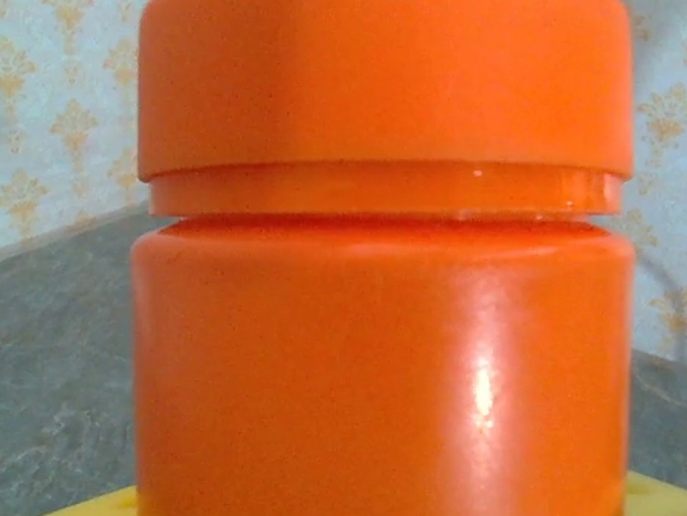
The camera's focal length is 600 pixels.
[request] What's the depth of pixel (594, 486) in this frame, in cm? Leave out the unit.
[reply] 5.6
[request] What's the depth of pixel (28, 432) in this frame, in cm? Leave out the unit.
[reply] 37.7
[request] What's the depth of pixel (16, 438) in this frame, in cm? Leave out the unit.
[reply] 37.0
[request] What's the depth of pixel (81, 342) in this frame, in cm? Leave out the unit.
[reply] 47.0
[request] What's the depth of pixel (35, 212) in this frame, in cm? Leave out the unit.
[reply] 64.6
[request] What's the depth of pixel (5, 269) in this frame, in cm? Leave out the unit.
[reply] 55.8
